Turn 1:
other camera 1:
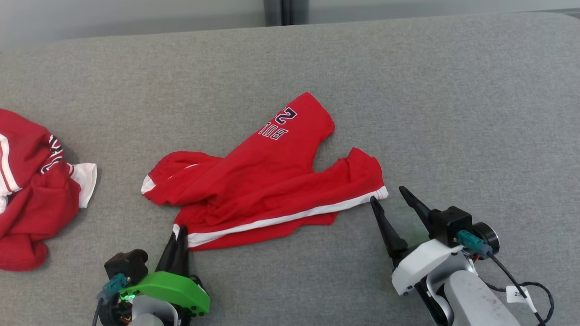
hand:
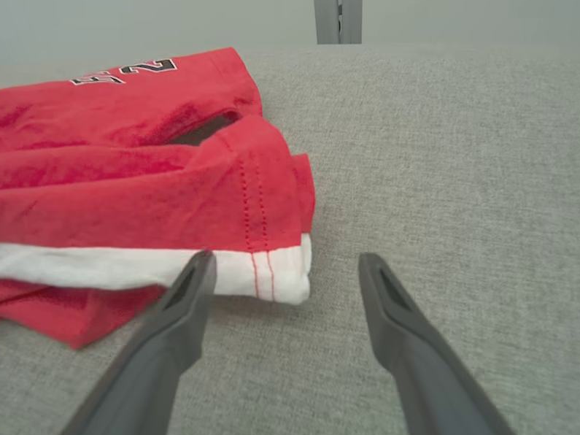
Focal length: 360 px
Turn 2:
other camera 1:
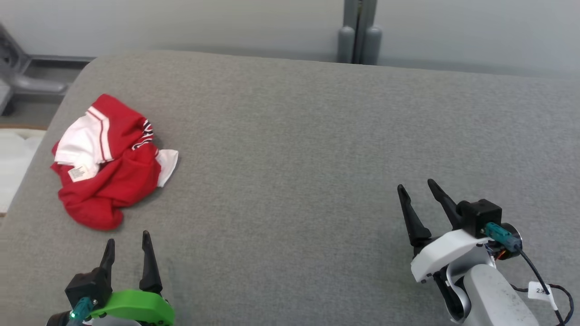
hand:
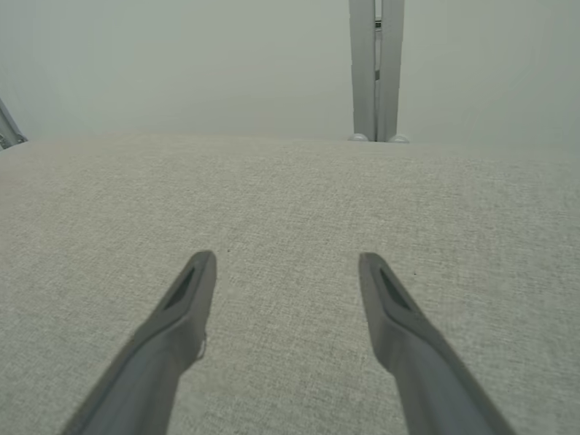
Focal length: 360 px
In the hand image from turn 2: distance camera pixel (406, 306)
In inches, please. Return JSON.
{"estimate_in": 3.4}
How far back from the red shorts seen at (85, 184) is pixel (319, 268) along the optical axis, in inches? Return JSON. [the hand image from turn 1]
{"estimate_in": 0.8}
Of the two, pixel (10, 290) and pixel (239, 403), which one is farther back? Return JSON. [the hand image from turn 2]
{"estimate": "pixel (10, 290)"}
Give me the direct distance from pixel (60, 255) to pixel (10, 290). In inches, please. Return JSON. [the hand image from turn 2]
{"estimate_in": 1.5}
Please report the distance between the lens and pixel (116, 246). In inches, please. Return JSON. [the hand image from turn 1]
{"estimate_in": 4.7}
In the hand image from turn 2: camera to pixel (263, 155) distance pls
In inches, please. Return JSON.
{"estimate_in": 14.1}
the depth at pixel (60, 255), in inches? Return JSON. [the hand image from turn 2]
{"estimate_in": 10.2}
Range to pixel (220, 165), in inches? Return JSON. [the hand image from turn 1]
{"estimate_in": 4.5}
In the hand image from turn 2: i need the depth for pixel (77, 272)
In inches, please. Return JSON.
{"estimate_in": 9.4}
